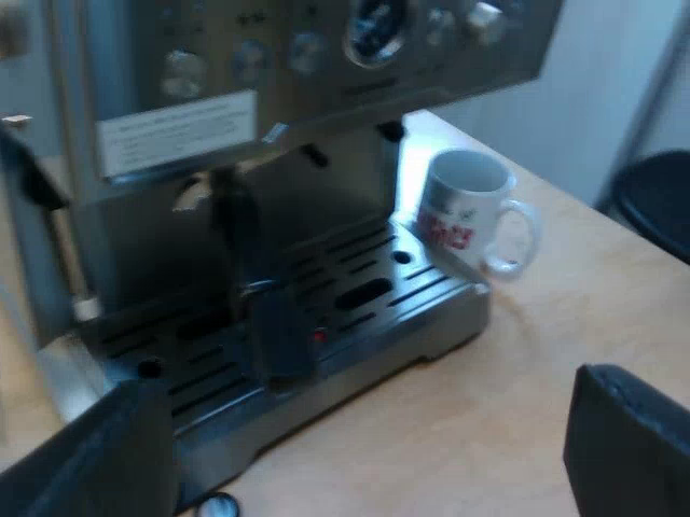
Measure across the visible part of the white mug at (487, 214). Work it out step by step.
Physical span ≈ 11.4 cm
Edges: (424, 189), (541, 235)
Span in the image = √((541 − 424)² + (235 − 189)²) = 126 px
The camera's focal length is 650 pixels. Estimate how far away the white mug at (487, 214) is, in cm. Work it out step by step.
Distance = focal length × physical span ÷ span in the image = 650 × 11.4 ÷ 126 = 58.8 cm
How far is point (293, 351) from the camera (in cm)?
26.1
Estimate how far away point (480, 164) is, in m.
0.623
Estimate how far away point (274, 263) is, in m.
0.294
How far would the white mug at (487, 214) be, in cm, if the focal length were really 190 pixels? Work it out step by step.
Distance = focal length × physical span ÷ span in the image = 190 × 11.4 ÷ 126 = 17.2 cm
